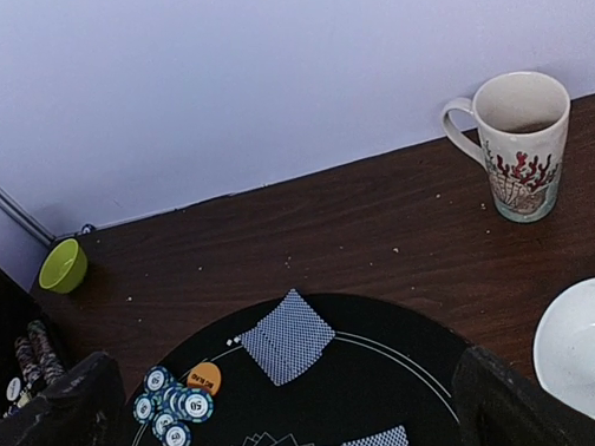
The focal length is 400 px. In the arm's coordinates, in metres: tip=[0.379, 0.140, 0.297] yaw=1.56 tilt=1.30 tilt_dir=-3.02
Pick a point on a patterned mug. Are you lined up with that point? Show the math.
Patterned mug: at (520, 110)
Where the gripper would land if lowered straight down: below the picture
Offset right in the picture ~ 0.175 m
Offset up in the picture ~ 0.267 m
Picture right, in the arm's axes = (cos(yaw), sin(yaw)) = (cos(1.56), sin(1.56)) = (0.011, 1.000)
Picture up, in the arm's axes = (-sin(yaw), cos(yaw)) = (-1.000, 0.011)
Move = offset right * picture right + offset up * picture up = 0.175 * (0.011, 1.000) + 0.267 * (-1.000, 0.011) = (-0.265, 0.178) m
Goal = tip + move = (0.379, 0.140) + (-0.265, 0.178) = (0.114, 0.318) m
Distance to move = sqrt((-0.265)**2 + 0.178**2) = 0.319 m
Lined up (within 0.02 m)? 0.319 >= 0.02, so no
